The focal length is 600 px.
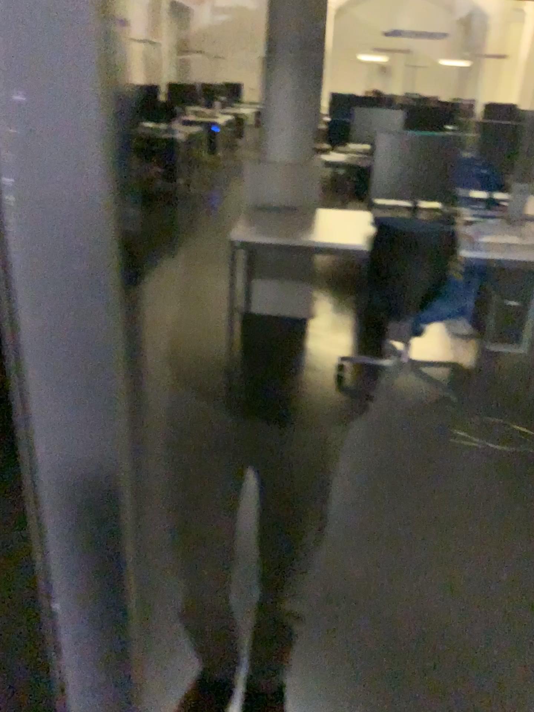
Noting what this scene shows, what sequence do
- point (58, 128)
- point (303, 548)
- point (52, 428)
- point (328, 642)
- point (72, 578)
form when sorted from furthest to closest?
point (328, 642) → point (303, 548) → point (72, 578) → point (52, 428) → point (58, 128)

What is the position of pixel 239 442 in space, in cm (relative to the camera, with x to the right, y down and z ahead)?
(-5, 17, 107)

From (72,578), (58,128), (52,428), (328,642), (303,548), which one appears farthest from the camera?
(328,642)

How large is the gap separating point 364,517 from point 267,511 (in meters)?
0.45

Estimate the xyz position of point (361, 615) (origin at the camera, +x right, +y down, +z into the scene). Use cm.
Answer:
(28, 79, 177)

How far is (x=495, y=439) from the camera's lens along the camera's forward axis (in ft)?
8.91

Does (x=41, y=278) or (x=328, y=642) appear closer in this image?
(x=41, y=278)

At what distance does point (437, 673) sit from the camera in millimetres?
1601

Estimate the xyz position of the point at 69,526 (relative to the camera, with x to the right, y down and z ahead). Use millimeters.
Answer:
(-138, 125, 422)

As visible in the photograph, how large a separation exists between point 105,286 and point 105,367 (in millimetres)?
57

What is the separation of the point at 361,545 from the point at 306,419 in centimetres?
120

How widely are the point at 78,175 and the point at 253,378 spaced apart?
0.69 meters

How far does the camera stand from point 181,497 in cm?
218

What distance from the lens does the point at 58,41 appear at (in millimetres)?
318

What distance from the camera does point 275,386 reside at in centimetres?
99

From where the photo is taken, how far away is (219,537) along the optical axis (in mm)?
1754

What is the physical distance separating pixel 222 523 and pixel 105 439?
1.03 meters

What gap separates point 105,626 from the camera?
0.46m

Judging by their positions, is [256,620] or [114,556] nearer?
[114,556]

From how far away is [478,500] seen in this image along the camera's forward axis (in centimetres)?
229

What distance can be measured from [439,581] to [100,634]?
5.49 feet

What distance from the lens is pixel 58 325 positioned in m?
0.36

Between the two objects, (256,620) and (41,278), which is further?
(256,620)
